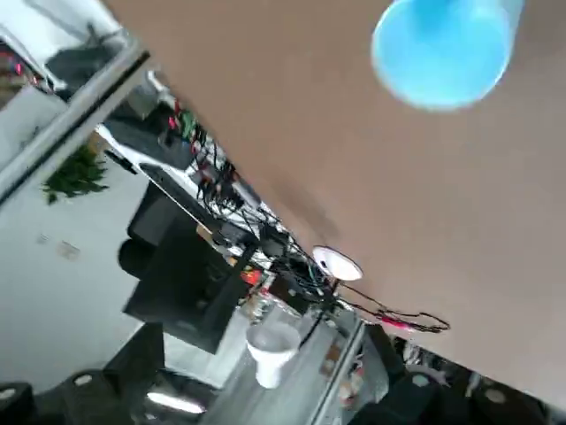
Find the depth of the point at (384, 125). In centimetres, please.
39.4 cm.
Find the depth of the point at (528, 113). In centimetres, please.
29.0 cm.
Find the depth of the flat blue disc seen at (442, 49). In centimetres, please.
22.6 cm.
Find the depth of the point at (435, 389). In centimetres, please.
9.2 cm.
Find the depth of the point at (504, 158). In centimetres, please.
34.3 cm.
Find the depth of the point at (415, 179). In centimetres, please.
44.6 cm.
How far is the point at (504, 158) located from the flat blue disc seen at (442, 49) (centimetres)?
17.4 cm.
